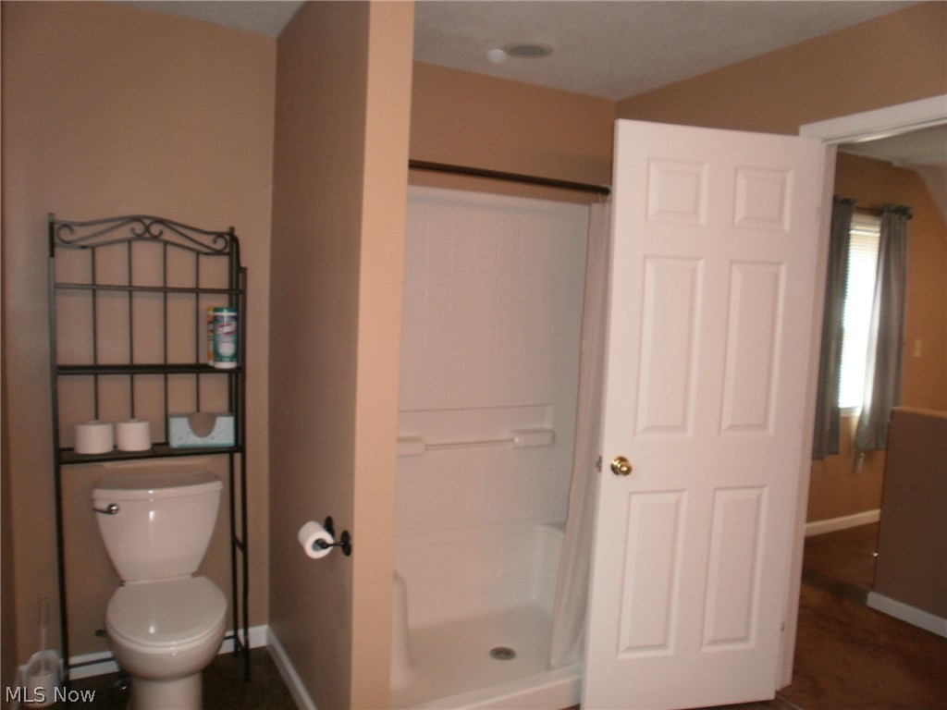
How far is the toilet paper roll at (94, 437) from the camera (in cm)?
243.3
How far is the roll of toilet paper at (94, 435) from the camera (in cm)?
243.3
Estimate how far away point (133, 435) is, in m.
2.44
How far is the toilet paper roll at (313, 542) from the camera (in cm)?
205.3
